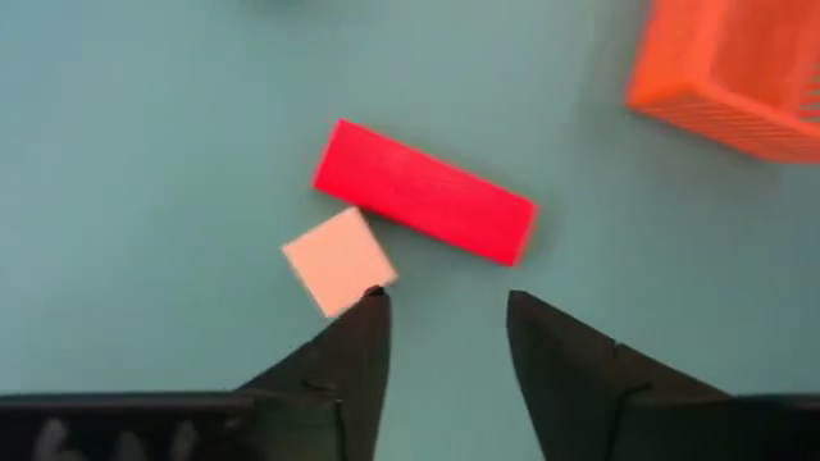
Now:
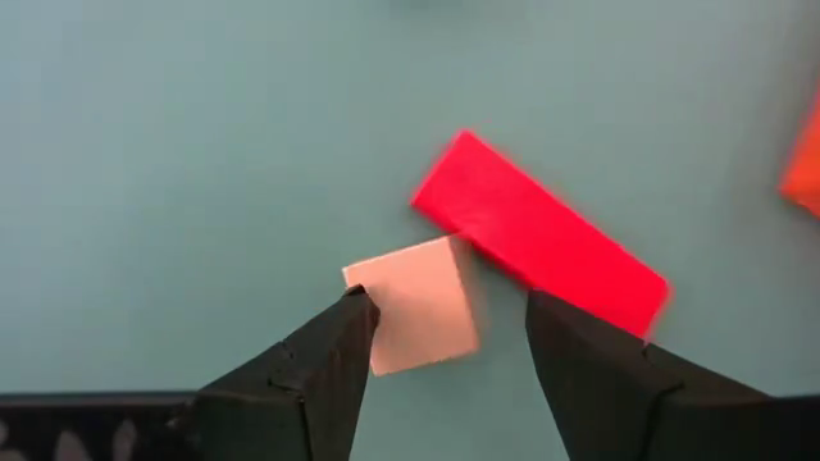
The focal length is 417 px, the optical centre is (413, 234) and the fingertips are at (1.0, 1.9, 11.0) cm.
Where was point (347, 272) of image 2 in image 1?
[288, 251]
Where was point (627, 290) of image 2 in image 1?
[501, 218]
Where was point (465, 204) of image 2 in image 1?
[359, 180]
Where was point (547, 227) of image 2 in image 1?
[429, 184]
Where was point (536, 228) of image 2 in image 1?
[420, 187]
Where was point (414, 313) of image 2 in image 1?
[347, 271]
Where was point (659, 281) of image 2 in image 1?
[527, 205]
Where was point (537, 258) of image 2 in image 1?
[426, 210]
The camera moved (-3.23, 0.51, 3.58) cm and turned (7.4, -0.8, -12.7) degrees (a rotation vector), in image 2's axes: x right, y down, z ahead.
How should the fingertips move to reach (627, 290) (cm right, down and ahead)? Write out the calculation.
In image 1: (501, 218)
Lens distortion: small
Without the rotation = (501, 218) rotated by (-7.4, 0.8, 12.7) degrees = (503, 292)
Parallax in x = 503 - 627 = -124 px
Pixels from centre = 503 - 413 = 90 px
Depth = (focal length × move right - pixels from centre × move ahead) / parallax = (417 × (-3.23) - 90 × 3.58) / (-124) = (-1346.91 - 322.2) / (-124) = -1669.11 / (-124) = 13.5 cm
Right of the camera = (x - centre x) × depth / focal length = (627 - 413) × 13.5 / 417 = 6.9 cm
Down from the camera = (y - centre y) × depth / focal length = (290 - 234) × 13.5 / 417 = 1.8 cm
Offset = (right, down, depth) - fingertips = (6.9, 1.8, 13.5) - (1.0, 1.9, 11.0) = (5.9, -0.1, 2.5) cm
Between the fingers? no
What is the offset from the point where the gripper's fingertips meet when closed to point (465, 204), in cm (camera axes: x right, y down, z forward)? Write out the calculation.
In image 1: (359, 180)
Lens distortion: small
Without the rotation = (359, 180) rotated by (-7.4, 0.8, 12.7) degrees = (373, 224)
Parallax in x = 373 - 465 = -92 px
Pixels from centre = 373 - 413 = -40 px
Depth = (focal length × move right - pixels from centre × move ahead) / parallax = (417 × (-3.23) - (-40) × 3.58) / (-92) = (-1346.91 - (-143.2)) / (-92) = -1203.71 / (-92) = 13.1 cm
Right of the camera = (x - centre x) × depth / focal length = (465 - 413) × 13.1 / 417 = 1.6 cm
Down from the camera = (y - centre y) × depth / focal length = (204 - 234) × 13.1 / 417 = -0.9 cm
Offset = (right, down, depth) - fingertips = (1.6, -0.9, 13.1) - (1.0, 1.9, 11.0) = (0.6, -2.8, 2.1) cm
Between the fingers? no
